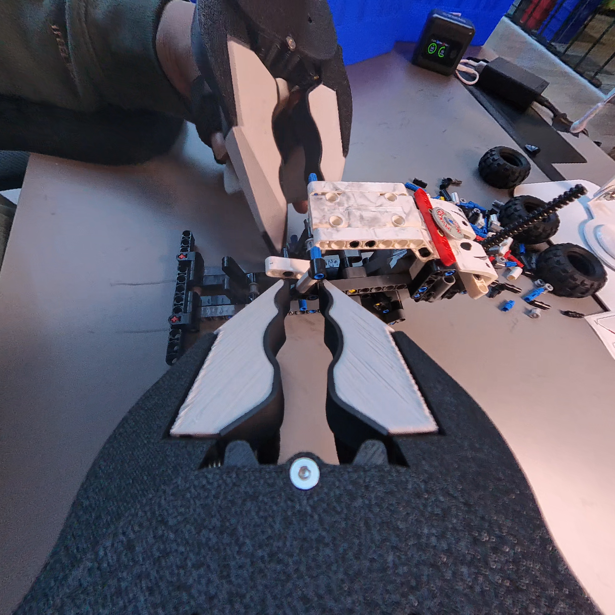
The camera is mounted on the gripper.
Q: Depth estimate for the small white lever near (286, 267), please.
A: 5.2 in
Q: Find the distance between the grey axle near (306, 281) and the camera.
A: 5.2 in
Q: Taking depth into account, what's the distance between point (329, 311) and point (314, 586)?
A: 3.2 in
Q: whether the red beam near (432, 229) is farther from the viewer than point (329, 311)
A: yep
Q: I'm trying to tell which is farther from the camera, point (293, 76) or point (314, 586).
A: point (293, 76)
